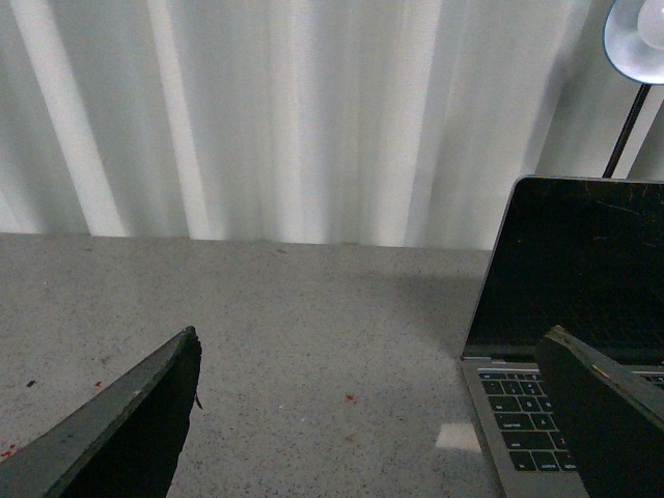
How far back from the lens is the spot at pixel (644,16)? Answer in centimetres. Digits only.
38.4

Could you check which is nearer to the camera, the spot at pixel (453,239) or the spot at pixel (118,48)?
spot at pixel (118,48)

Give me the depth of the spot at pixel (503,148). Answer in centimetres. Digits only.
57.3

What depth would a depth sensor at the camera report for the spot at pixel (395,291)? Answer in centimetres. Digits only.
54.9

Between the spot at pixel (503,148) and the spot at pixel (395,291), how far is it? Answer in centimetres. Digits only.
25.0

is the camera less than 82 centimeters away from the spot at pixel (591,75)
Yes

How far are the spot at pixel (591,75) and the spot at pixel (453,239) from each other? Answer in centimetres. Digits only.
28.3

